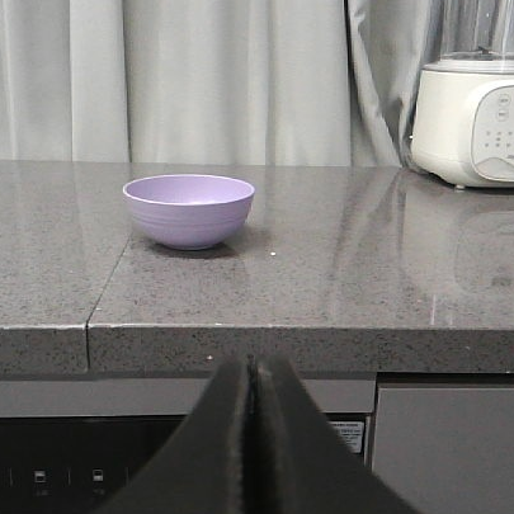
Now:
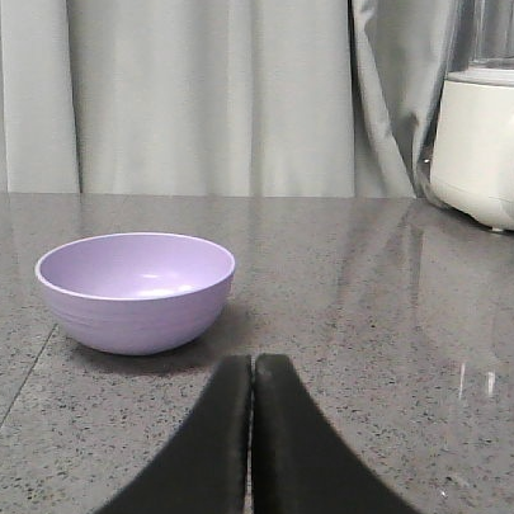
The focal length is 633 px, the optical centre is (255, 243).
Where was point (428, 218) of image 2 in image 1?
[409, 182]
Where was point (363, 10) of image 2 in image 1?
[357, 14]
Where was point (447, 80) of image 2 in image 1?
[423, 70]
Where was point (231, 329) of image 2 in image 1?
[251, 238]
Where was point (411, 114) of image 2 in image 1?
[398, 99]
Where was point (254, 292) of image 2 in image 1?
[268, 221]
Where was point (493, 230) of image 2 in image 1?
[456, 187]
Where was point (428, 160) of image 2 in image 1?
[411, 136]
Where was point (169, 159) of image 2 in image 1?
[201, 135]
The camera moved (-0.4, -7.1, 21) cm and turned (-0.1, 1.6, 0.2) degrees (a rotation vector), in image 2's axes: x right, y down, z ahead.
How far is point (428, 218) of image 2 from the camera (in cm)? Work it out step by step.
In image 1: (409, 182)
Lens distortion: small
Corrected for the turn = (409, 182) rotated by (0.1, -1.6, -0.2) degrees = (390, 181)
Disparity in x = 390 - 428 = -38 px
Pixels from centre = 390 - 255 = 135 px
Depth = (focal length · move right - pixels from centre · move ahead) / disparity = (633 · (-0.4) - 135 · 21) / (-38) = (-253.2 - 2835) / (-38) = -3088.2 / (-38) = 81.3 cm
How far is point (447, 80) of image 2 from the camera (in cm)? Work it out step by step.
In image 1: (423, 70)
Lens distortion: small
Corrected for the turn = (423, 70) rotated by (0.1, -1.6, -0.2) degrees = (404, 69)
Disparity in x = 404 - 447 = -43 px
Pixels from centre = 404 - 255 = 149 px
Depth = (focal length · move right - pixels from centre · move ahead) / disparity = (633 · (-0.4) - 149 · 21) / (-43) = (-253.2 - 3129) / (-43) = -3382.2 / (-43) = 78.7 cm
